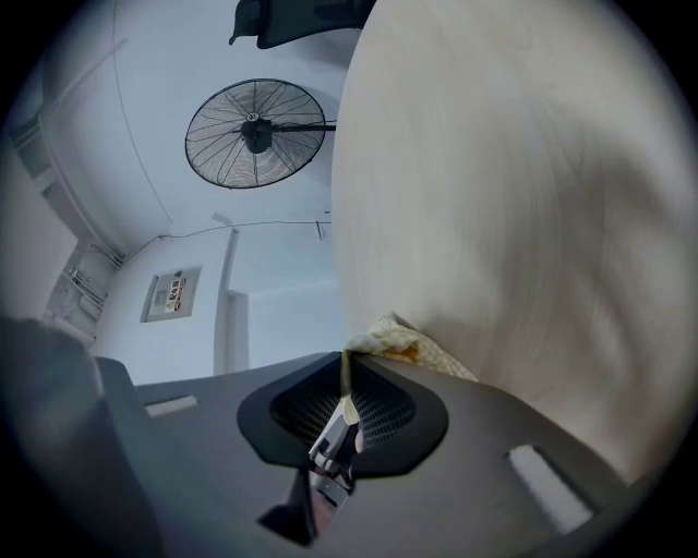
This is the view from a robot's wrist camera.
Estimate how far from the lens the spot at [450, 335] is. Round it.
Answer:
Roughly 12 cm.
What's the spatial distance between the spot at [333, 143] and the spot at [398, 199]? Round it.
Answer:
Roughly 132 cm.
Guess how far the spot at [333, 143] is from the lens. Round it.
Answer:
Roughly 109 cm.
